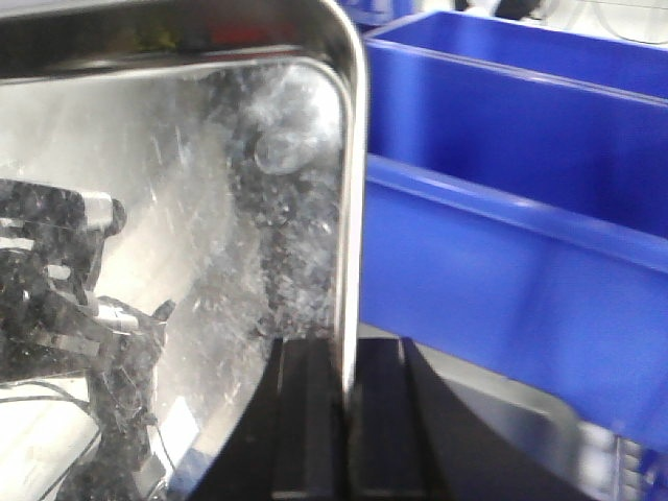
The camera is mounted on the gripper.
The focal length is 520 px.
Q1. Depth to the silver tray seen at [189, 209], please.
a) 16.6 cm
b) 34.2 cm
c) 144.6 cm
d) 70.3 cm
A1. a

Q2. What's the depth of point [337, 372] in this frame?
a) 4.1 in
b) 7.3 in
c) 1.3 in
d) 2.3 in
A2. a

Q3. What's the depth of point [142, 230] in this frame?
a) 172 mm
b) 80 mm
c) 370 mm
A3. a

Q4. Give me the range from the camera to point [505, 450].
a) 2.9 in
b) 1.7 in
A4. a

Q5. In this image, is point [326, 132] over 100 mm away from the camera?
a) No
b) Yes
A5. b

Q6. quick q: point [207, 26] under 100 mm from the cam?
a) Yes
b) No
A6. b

